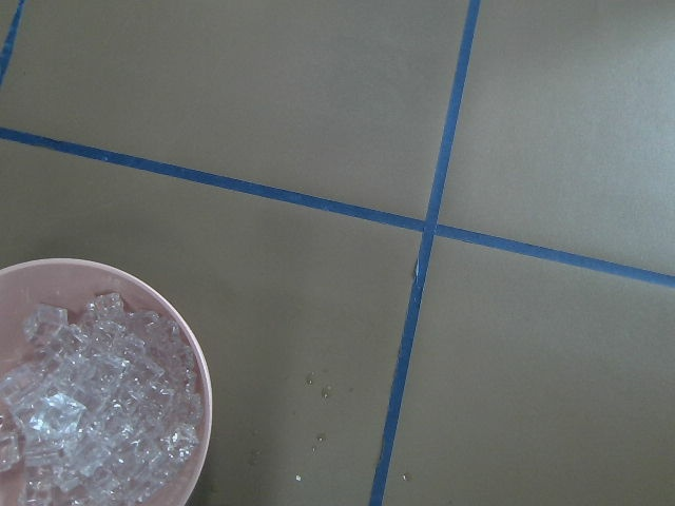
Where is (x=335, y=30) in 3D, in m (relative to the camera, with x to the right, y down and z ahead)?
(-0.002, -0.206, 0.453)

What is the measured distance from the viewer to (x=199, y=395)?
371 mm

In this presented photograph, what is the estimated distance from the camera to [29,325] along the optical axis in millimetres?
368

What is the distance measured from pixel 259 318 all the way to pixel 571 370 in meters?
0.273

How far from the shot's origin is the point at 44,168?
422 millimetres

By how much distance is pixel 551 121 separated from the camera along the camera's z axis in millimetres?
452

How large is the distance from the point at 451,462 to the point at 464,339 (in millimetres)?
102

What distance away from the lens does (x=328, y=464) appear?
0.402m

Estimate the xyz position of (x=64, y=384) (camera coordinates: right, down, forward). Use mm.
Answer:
(-202, 99, 359)

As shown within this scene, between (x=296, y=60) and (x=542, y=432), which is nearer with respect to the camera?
(x=542, y=432)

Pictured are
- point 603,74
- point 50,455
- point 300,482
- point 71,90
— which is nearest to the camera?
point 50,455

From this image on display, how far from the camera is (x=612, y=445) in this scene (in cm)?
41.6

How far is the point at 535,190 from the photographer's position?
1.453 ft

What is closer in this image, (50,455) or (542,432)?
(50,455)

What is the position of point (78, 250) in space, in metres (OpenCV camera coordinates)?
(-0.221, -0.001, 0.414)

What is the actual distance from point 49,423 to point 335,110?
0.340 m

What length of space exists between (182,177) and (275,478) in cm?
26.6

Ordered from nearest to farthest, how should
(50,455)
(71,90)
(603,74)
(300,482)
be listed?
(50,455)
(300,482)
(71,90)
(603,74)

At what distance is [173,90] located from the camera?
1.436 ft

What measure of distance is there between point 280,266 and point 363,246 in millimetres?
75

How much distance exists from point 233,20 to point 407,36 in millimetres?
162

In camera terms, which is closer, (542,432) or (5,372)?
(5,372)

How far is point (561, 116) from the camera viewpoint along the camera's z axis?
0.453 metres
